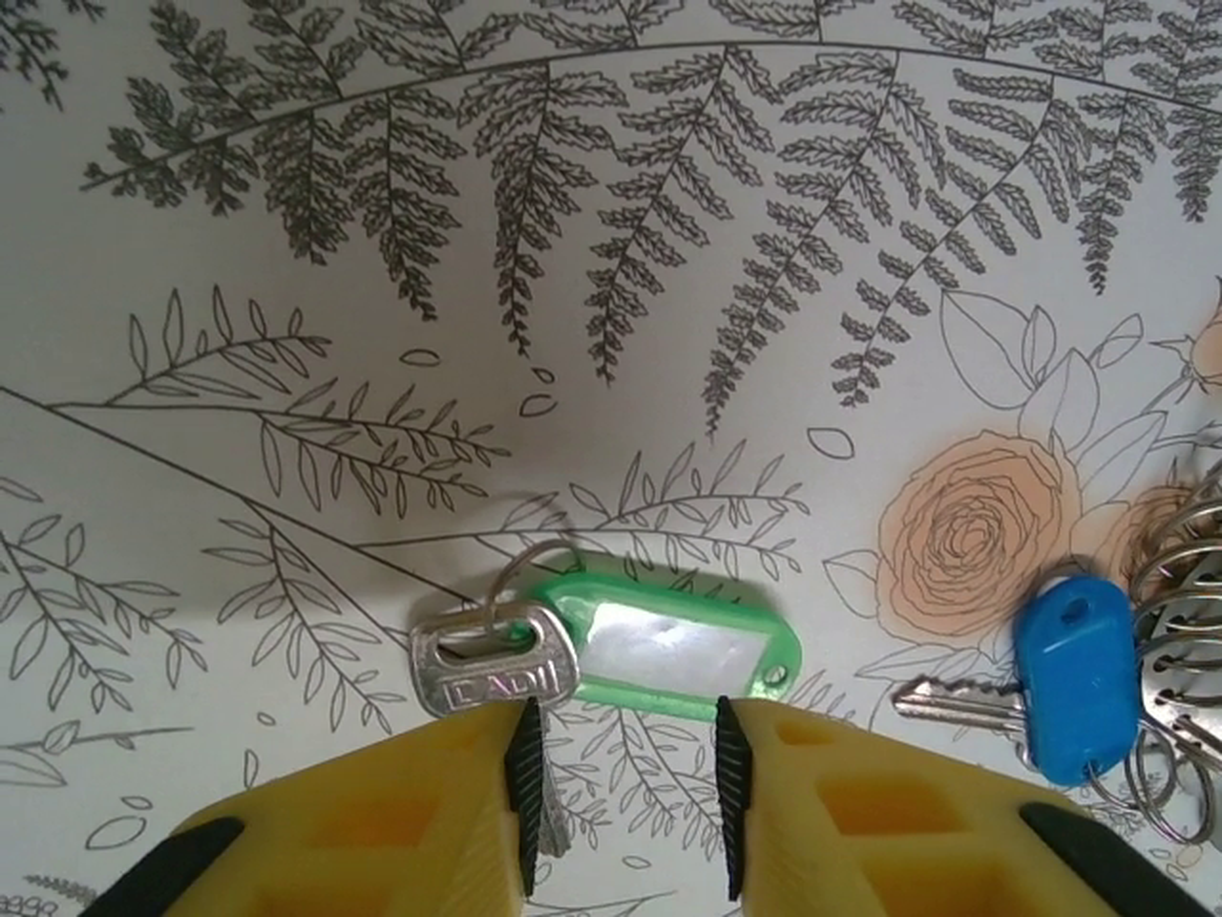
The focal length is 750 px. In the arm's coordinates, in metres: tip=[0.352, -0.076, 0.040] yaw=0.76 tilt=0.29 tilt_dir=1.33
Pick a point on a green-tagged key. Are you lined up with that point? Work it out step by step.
Green-tagged key: pixel (659, 658)
Going straight down, the gripper lands at: (593, 637)
Offset right in the picture ≈ 0.011 m
Offset up in the picture ≈ -0.006 m
Picture right, in the arm's axes = (cos(yaw), sin(yaw)) = (cos(0.76), sin(0.76)) = (0.725, 0.689)
Picture up, in the arm's axes = (-sin(yaw), cos(yaw)) = (-0.689, 0.725)
Move = offset right × picture right + offset up × picture up = 0.011 × (0.725, 0.689) + (-0.006) × (-0.689, 0.725) = (0.012, 0.003) m
Goal = tip + move = (0.352, -0.076) + (0.012, 0.003) = (0.364, -0.073) m
Distance to move = √(0.012² + 0.003²) = 0.012 m
Lined up (within 0.02 m)? 0.012 < 0.02, so yes
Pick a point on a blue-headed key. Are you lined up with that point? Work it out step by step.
Blue-headed key: pixel (1072, 677)
Going straight down, the gripper lands at: (593, 637)
Offset right in the picture ≈ 0.090 m
Offset up in the picture ≈ -0.021 m
Picture right, in the arm's axes = (cos(yaw), sin(yaw)) = (cos(0.76), sin(0.76)) = (0.725, 0.689)
Picture up, in the arm's axes = (-sin(yaw), cos(yaw)) = (-0.689, 0.725)
Move = offset right × picture right + offset up × picture up = 0.090 × (0.725, 0.689) + (-0.021) × (-0.689, 0.725) = (0.080, 0.047) m
Goal = tip + move = (0.352, -0.076) + (0.080, 0.047) = (0.432, -0.029) m
Distance to move = √(0.080² + 0.047²) = 0.093 m
Lined up (within 0.02 m)? 0.093 ≥ 0.02, so no
